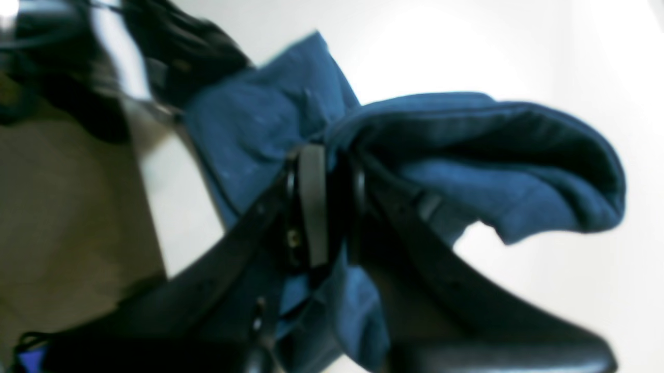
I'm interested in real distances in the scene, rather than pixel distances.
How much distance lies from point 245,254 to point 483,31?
32.1 cm

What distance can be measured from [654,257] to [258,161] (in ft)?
1.314

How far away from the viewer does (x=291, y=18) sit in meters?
0.260

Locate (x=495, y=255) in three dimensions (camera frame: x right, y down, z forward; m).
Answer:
(0.152, 0.064, 0.265)

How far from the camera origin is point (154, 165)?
0.774 feet

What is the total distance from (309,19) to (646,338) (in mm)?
452

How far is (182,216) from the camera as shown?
24.2 centimetres

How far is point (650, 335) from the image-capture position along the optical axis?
0.275 m

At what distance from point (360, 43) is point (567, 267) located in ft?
0.955

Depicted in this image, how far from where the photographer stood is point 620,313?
0.897 ft

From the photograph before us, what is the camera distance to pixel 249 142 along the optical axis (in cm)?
22.1

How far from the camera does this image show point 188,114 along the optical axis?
22.5 centimetres

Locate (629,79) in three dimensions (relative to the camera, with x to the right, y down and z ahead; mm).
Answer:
(313, -113, 293)

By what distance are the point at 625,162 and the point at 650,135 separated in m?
0.045

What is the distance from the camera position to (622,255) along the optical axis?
0.279 metres

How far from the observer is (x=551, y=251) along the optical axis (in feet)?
0.887

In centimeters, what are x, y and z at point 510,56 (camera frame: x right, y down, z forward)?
(17.6, -13.0, 28.0)

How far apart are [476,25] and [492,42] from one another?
2.3cm
